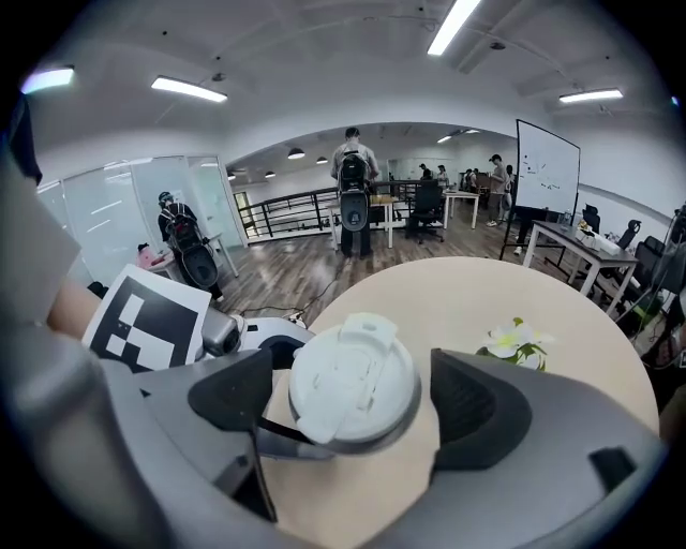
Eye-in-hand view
the surface at (242, 250) depth value (meters)	3.30
direct distance the surface at (368, 267)–the surface at (463, 249) (meters)	1.55
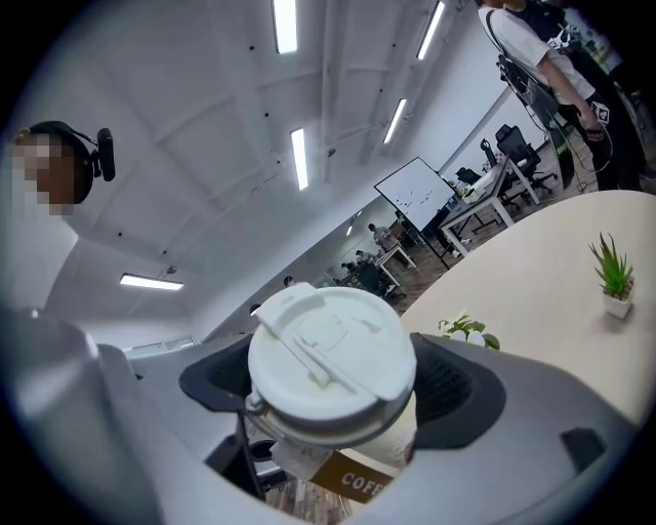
the lid at (331, 354) depth value (meters)	0.06
direct distance the lid at (331, 354)–the surface at (217, 162) (meters)	3.04
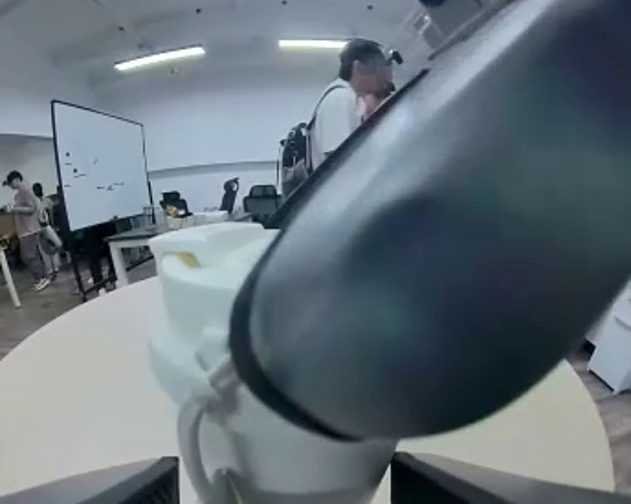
the surface at (301, 103) depth value (meters)	4.55
direct distance the surface at (118, 162)–the surface at (303, 101) (meters)	3.35
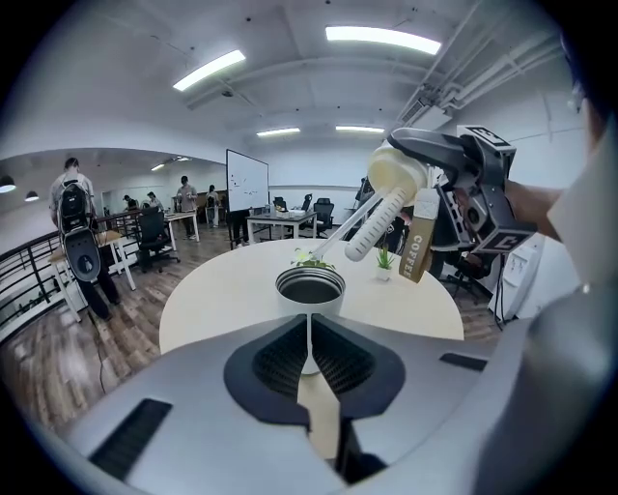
the lid at (396, 173) depth value (meters)	0.14
direct distance the surface at (256, 204)–the lid at (396, 173) (meters)	2.66
